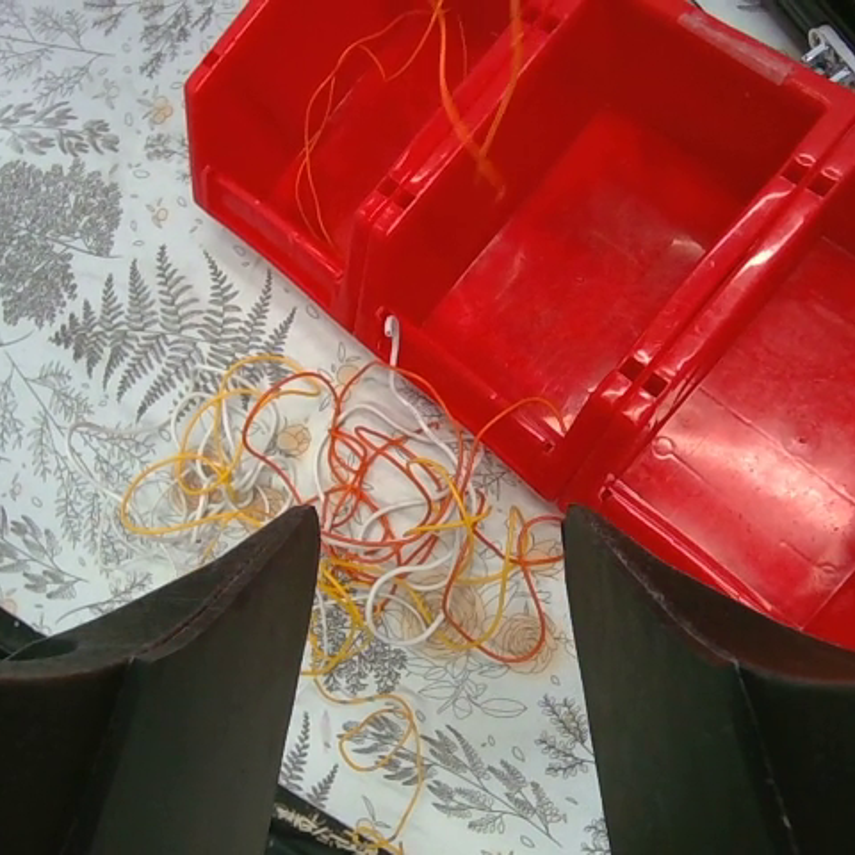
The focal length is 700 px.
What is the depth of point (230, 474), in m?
0.366
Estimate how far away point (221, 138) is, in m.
0.336
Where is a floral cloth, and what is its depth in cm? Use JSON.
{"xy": [56, 280], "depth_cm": 41.5}
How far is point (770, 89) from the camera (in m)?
0.251
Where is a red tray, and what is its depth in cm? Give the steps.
Location: (720, 262)
Opposite edges: (518, 469), (749, 39)
Size in pixels = sqrt((749 - 518)**2 + (469 - 39)**2) = 488 px
Physical size ~ 18.0 cm
Distance from the camera = focal length * physical size / size in pixels = 700 * 18.0 / 488 = 25.8 cm
